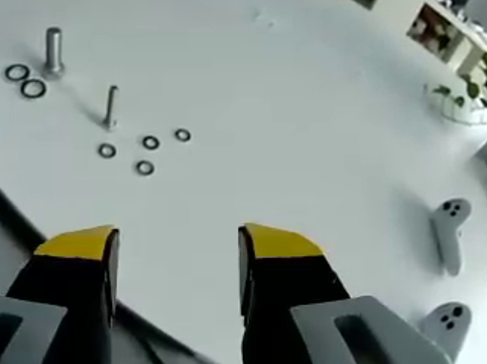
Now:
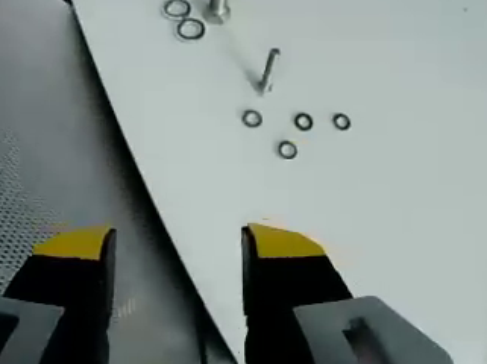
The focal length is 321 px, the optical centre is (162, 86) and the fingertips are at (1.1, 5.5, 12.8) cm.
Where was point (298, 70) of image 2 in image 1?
[134, 103]
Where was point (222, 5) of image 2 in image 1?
[57, 62]
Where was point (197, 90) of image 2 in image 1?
[53, 138]
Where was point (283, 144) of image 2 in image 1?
[139, 164]
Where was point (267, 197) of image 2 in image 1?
[142, 210]
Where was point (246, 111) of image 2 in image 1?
[100, 145]
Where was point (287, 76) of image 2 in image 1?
[126, 110]
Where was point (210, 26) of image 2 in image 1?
[49, 83]
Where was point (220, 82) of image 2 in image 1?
[69, 128]
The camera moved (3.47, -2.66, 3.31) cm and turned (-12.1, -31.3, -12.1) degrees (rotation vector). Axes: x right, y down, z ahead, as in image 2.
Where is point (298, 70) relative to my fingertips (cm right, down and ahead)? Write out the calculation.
In image 1: (134, 103)
Lens distortion: too large to triangulate
Depth by eye: about 32.0 cm
Right of the camera: about 14.4 cm
Down from the camera: about -1.7 cm
Offset = (right, down, depth) - fingertips = (14.4, -1.7, 32.0) - (1.1, 5.5, 12.8) = (13.3, -7.2, 19.2) cm
Between the fingers? no
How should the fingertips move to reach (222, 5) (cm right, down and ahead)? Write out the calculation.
In image 1: (57, 62)
Lens distortion: too large to triangulate
Depth by eye: about 34.6 cm
Right of the camera: about 6.7 cm
Down from the camera: about -9.0 cm
Offset = (right, down, depth) - fingertips = (6.7, -9.0, 34.6) - (1.1, 5.5, 12.8) = (5.6, -14.5, 21.8) cm
Between the fingers? no
